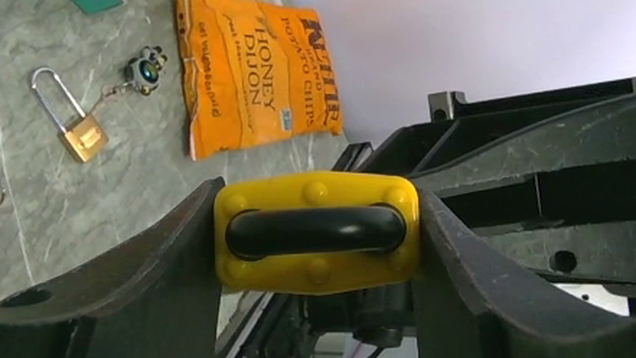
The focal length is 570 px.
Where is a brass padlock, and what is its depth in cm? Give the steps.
Location: (84, 137)
Edge pixels: (32, 75), (97, 153)
Apparent span = √((97 − 32)² + (153 − 75)²) = 102 px
Physical span ≈ 7.1 cm
Distance = focal length × physical span / apparent span = 570 × 7.1 / 102 = 39.7 cm
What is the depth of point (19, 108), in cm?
38.8
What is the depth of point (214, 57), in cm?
54.1
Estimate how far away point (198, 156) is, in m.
0.519
